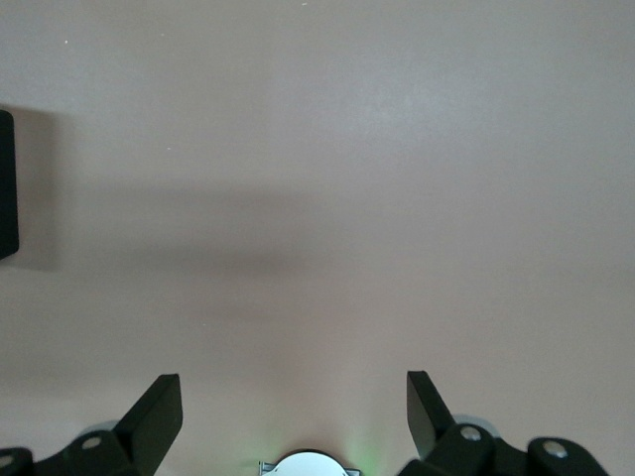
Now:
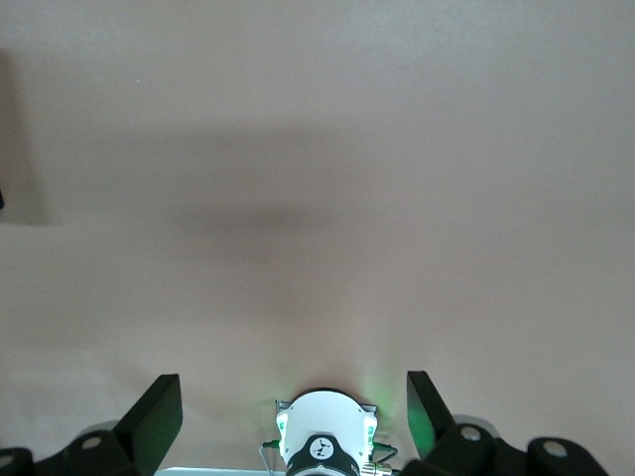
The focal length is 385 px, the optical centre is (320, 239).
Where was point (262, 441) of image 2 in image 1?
out of view
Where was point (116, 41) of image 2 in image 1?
[155, 115]
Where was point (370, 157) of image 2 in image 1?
[368, 230]
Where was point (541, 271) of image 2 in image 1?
[516, 341]
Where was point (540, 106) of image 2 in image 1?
[513, 198]
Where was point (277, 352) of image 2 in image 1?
[265, 410]
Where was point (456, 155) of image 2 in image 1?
[443, 233]
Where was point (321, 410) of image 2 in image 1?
[306, 472]
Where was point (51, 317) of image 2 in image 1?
[39, 364]
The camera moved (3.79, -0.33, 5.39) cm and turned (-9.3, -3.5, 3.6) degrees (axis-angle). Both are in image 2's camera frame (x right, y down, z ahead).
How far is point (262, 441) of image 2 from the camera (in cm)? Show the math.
In image 1: out of view, so can't triangulate
Estimated depth ~ 78.9 cm
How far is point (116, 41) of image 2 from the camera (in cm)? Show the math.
In image 1: (155, 115)
Lens distortion: small
Corrected for the turn = (155, 115) rotated by (9.3, 3.5, -3.6) degrees = (163, 57)
Disparity in x = 163 - 116 = 47 px
Pixels from centre = 163 - 320 = -157 px
Depth = (focal length * move right - pixels from centre * move ahead) / disparity = (385 * 3.79 - (-157) * 5.39) / 47 = (1459.15 - (-846.23)) / 47 = 2305.38 / 47 = 49.1 cm
